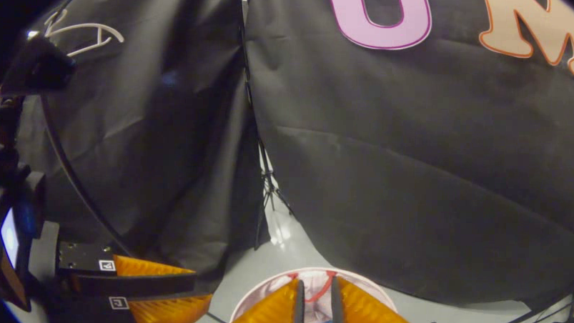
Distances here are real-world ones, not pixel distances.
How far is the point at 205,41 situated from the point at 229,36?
85mm

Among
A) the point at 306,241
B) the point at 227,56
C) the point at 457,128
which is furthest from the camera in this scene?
the point at 306,241

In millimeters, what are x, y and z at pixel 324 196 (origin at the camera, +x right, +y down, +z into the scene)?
(121, 130, 727)

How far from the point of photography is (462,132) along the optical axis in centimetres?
36.4

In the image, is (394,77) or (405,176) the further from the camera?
(405,176)

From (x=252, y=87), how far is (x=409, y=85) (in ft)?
1.585

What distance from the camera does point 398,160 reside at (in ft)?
1.642

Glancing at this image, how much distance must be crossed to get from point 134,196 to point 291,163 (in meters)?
0.535

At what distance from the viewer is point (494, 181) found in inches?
13.12

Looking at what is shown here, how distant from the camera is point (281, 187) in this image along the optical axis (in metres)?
0.868

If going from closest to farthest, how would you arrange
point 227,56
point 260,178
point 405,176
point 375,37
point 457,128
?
point 457,128 < point 375,37 < point 405,176 < point 227,56 < point 260,178

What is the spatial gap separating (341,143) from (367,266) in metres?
0.527

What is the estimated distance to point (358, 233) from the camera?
2.251ft

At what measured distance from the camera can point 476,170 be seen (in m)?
0.361

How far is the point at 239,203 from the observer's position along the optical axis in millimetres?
843

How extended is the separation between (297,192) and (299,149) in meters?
0.200

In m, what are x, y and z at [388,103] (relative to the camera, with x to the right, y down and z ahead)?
(0.225, -0.156, 0.470)

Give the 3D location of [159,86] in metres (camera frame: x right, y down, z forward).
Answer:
(-0.362, -0.249, 0.537)

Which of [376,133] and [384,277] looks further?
[384,277]

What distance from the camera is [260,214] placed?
93.2 cm

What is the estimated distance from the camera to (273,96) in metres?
0.687

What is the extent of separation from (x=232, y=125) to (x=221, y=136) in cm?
5.6

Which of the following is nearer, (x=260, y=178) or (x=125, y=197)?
(x=125, y=197)
